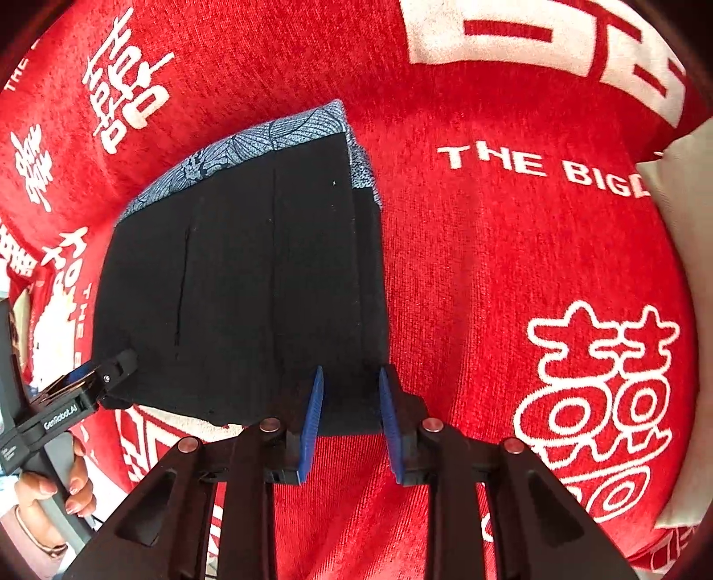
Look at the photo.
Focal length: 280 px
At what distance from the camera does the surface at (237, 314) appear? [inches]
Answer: 5.7
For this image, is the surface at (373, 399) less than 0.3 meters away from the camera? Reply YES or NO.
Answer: YES.
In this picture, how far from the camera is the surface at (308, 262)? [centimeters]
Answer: 13.8
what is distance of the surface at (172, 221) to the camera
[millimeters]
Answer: 179
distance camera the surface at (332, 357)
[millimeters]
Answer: 128
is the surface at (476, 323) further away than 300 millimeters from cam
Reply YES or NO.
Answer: NO.
